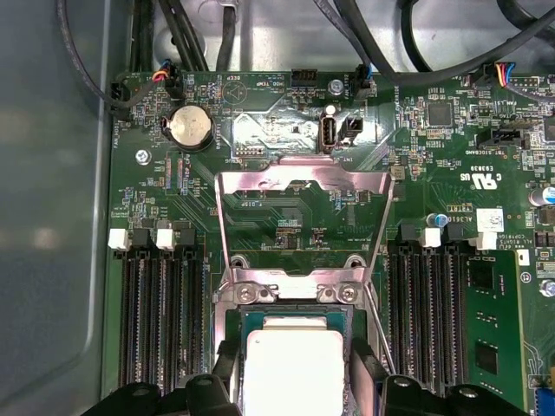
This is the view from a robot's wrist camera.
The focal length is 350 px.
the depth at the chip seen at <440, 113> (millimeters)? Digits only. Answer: 170
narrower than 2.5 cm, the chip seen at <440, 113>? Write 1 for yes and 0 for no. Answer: 1
